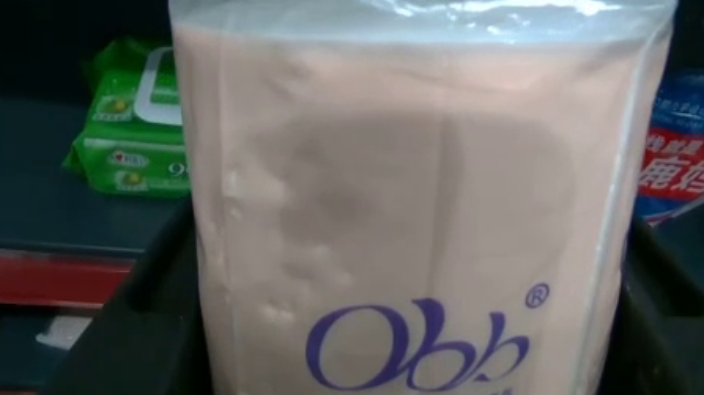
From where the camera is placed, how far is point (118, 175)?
1.211 feet

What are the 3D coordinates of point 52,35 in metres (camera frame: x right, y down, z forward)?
(-0.231, -0.125, 0.389)

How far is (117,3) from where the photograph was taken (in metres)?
0.372

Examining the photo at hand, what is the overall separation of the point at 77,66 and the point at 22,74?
47mm

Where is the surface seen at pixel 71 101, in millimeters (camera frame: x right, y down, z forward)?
(-239, -82, 434)

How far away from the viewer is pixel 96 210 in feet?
1.260

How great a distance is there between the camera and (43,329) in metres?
0.723

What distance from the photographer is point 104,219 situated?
1.252 feet

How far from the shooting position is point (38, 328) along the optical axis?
724 mm

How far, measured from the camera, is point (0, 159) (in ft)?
1.286

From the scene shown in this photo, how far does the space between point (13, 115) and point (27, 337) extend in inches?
17.06

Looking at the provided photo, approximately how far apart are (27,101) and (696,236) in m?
0.618

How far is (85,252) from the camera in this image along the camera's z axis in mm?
367

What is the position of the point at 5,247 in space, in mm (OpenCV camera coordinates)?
(-241, 35, 357)

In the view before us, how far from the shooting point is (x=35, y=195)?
38.2 centimetres

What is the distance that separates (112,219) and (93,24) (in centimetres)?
14.9

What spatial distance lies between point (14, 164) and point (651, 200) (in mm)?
497

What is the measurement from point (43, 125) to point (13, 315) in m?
0.438
